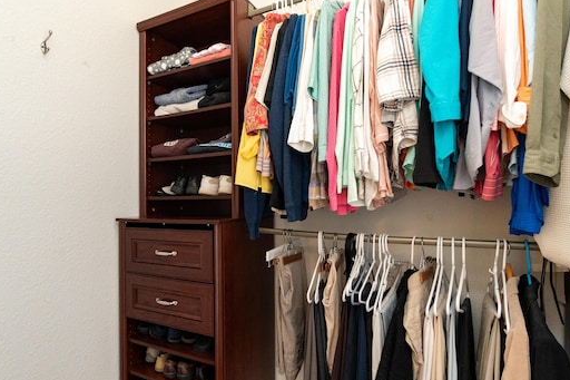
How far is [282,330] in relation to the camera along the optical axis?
4.41ft

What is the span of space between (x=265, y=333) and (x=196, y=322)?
0.39 m

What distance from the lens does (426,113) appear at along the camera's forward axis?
90 centimetres

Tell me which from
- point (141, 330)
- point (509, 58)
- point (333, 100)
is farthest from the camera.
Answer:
point (141, 330)

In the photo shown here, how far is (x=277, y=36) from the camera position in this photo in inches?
46.7

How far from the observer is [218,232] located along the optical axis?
1.22m

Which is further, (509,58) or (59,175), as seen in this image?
(59,175)

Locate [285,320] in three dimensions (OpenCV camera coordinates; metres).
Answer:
(0.00, 0.57, 1.32)

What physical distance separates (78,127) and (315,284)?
121 centimetres

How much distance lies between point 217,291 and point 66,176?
0.79 meters

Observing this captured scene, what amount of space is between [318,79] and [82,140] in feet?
3.43

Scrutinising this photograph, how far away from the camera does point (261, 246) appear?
58.5 inches

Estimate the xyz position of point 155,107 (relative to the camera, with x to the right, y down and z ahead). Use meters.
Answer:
(-0.71, -0.44, 1.65)

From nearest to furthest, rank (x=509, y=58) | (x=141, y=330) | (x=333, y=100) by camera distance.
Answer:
1. (x=509, y=58)
2. (x=333, y=100)
3. (x=141, y=330)

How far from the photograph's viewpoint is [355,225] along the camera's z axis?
145cm

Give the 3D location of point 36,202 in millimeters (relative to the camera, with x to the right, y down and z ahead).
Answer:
(-968, 49, 1152)

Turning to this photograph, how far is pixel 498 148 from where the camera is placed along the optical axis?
34.7 inches

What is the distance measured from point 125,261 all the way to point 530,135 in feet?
5.18

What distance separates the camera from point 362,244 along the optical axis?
3.92 ft

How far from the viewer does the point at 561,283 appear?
45.1 inches

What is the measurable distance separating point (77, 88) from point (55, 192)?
46 centimetres

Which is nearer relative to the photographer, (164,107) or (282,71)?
(282,71)

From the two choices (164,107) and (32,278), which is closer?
(32,278)
